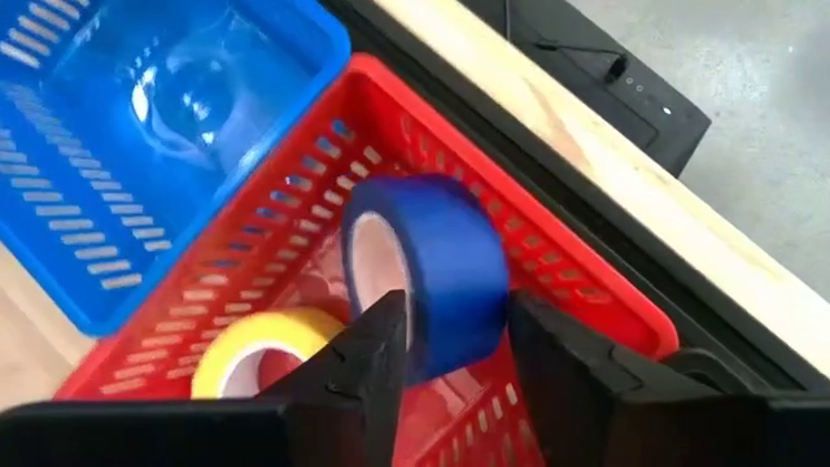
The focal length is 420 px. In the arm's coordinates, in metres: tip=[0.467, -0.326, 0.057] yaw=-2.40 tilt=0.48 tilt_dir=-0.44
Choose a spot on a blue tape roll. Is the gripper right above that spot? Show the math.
Blue tape roll: pixel (422, 241)
Where the gripper would land: (463, 304)
Error right in the picture ≈ -0.008 m
Error up in the picture ≈ 0.015 m
Picture right, in the arm's axes = (cos(yaw), sin(yaw)) = (cos(-2.40), sin(-2.40)) = (-0.737, -0.675)
Picture up, in the arm's axes = (-sin(yaw), cos(yaw)) = (0.675, -0.737)
Move = error right × picture right + error up × picture up = -0.008 × (-0.737, -0.675) + 0.015 × (0.675, -0.737) = (0.016, -0.006) m
Goal = tip + move = (0.467, -0.326) + (0.016, -0.006) = (0.483, -0.332) m
Distance to move = √(0.016² + (-0.006)²) = 0.017 m
Lined up (within 0.02 m)? 0.017 < 0.02, so yes
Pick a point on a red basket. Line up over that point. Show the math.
Red basket: pixel (261, 263)
Where the gripper would land: (463, 304)
Error right in the picture ≈ -0.074 m
Error up in the picture ≈ 0.011 m
Picture right, in the arm's axes = (cos(yaw), sin(yaw)) = (cos(-2.40), sin(-2.40)) = (-0.737, -0.675)
Picture up, in the arm's axes = (-sin(yaw), cos(yaw)) = (0.675, -0.737)
Move = error right × picture right + error up × picture up = -0.074 × (-0.737, -0.675) + 0.011 × (0.675, -0.737) = (0.062, 0.042) m
Goal = tip + move = (0.467, -0.326) + (0.062, 0.042) = (0.529, -0.284) m
Distance to move = √(0.062² + 0.042²) = 0.075 m
Lined up before moving (within 0.02 m)? 0.075 ≥ 0.02, so no
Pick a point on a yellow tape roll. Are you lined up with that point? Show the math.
Yellow tape roll: pixel (295, 331)
Where the gripper would land: (463, 304)
Error right in the picture ≈ -0.060 m
Error up in the picture ≈ -0.012 m
Picture right, in the arm's axes = (cos(yaw), sin(yaw)) = (cos(-2.40), sin(-2.40)) = (-0.737, -0.675)
Picture up, in the arm's axes = (-sin(yaw), cos(yaw)) = (0.675, -0.737)
Move = error right × picture right + error up × picture up = -0.060 × (-0.737, -0.675) + (-0.012) × (0.675, -0.737) = (0.036, 0.049) m
Goal = tip + move = (0.467, -0.326) + (0.036, 0.049) = (0.503, -0.277) m
Distance to move = √(0.036² + 0.049²) = 0.061 m
Lined up (within 0.02 m)? 0.061 ≥ 0.02, so no
